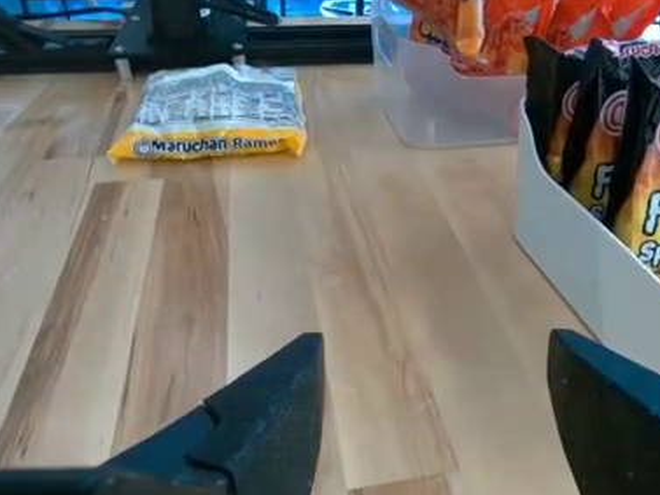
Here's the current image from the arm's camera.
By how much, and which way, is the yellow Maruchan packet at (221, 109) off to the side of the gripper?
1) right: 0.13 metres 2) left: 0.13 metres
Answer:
2)
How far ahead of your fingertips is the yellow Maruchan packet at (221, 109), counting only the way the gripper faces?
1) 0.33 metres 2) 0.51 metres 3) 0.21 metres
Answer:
1)
